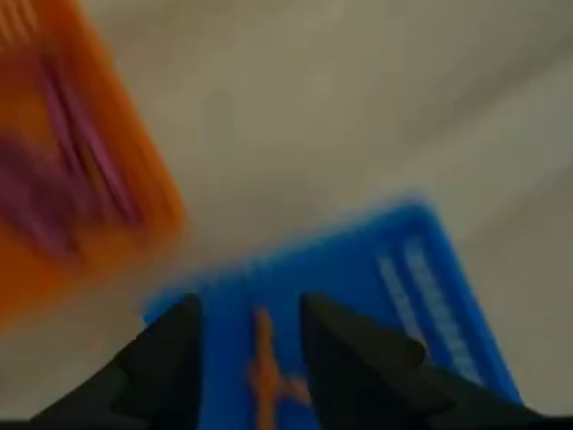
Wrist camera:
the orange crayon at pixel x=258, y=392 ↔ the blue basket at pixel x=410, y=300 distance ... 7.6 cm
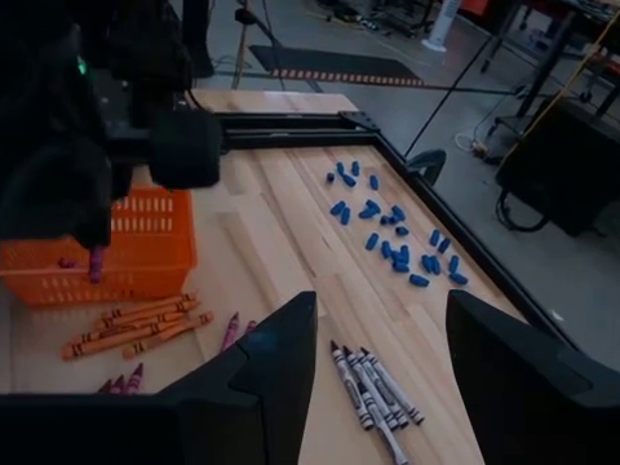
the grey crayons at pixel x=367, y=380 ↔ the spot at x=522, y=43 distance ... 482.5 cm
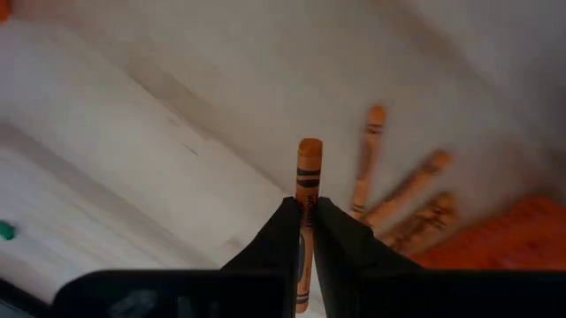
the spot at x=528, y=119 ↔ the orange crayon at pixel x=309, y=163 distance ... 14.4 cm
